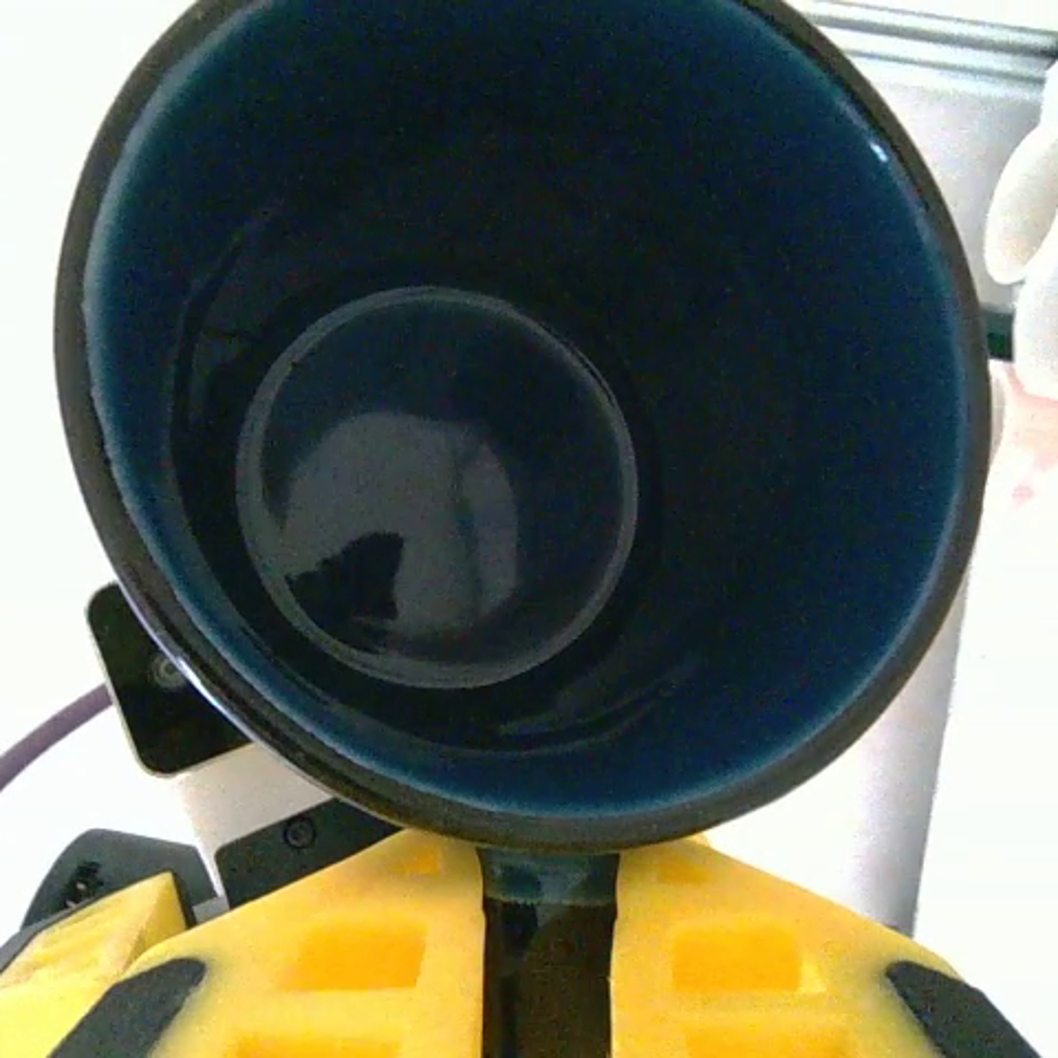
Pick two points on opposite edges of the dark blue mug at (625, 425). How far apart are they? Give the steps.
Physical size ≈ 8.6 cm
Endpoints: (67, 425), (986, 425)
Size in pixels = 986 - 67 = 919 px
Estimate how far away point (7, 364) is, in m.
0.69
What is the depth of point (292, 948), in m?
0.07
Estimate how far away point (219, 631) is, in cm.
6.9
